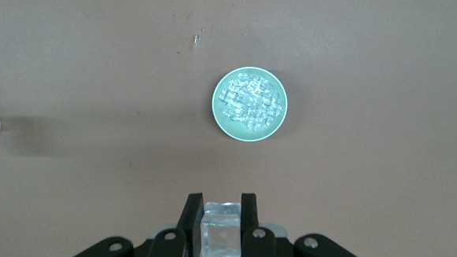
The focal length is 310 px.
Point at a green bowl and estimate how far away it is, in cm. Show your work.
Pixel: (237, 130)
Endpoints: (223, 77), (275, 130)
Apparent size = √((275 − 223)² + (130 − 77)²) = 74 px
Actual size ≈ 13.5 cm
Depth = focal length × actual size / apparent size = 310 × 13.5 / 74 = 56.6 cm
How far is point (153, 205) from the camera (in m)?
0.621
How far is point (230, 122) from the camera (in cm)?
57.7
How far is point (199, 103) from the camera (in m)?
0.598
